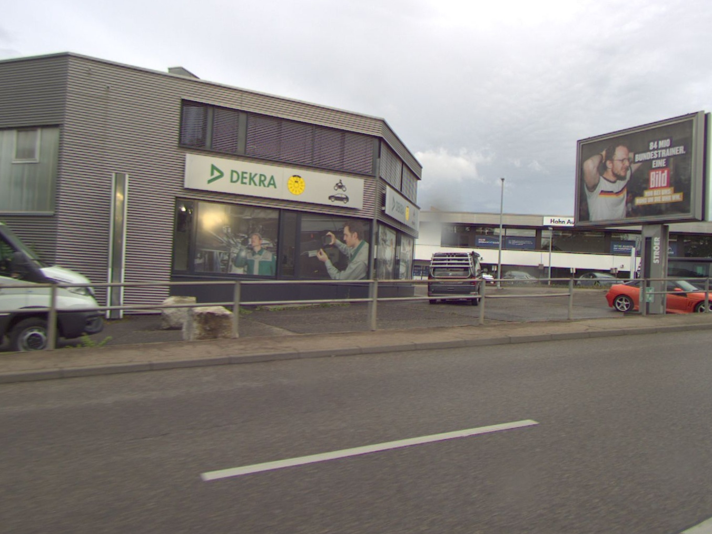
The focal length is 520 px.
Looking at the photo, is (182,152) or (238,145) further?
(238,145)

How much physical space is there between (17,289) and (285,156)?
10.6m

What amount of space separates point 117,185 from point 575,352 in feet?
36.4

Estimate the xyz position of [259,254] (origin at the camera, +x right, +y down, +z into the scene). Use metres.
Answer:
(-3.18, -0.39, 16.73)

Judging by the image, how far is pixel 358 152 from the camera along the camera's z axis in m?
18.9

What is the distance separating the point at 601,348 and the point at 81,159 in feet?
44.3

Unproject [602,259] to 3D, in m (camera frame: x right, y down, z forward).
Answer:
(21.89, -0.63, 47.89)

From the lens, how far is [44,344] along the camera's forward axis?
671cm

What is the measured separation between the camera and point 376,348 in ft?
26.1

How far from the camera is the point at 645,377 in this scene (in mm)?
6663

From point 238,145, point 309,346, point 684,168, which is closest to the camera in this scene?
point 309,346

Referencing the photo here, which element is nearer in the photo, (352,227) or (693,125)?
(693,125)

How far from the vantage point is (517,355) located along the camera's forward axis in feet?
25.8

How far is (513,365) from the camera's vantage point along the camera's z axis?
23.6 feet

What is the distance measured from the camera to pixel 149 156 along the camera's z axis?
14.9 metres

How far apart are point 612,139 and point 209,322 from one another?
540 inches

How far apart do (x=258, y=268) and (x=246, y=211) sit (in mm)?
1798

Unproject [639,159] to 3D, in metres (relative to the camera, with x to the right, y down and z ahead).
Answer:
(8.36, -3.08, 15.90)

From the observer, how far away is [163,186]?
1513 centimetres

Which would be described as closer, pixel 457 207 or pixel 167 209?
pixel 167 209

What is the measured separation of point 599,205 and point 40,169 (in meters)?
16.9

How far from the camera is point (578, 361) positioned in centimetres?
751

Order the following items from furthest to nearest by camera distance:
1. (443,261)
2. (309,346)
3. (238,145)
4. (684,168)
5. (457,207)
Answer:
1. (457,207)
2. (443,261)
3. (238,145)
4. (684,168)
5. (309,346)
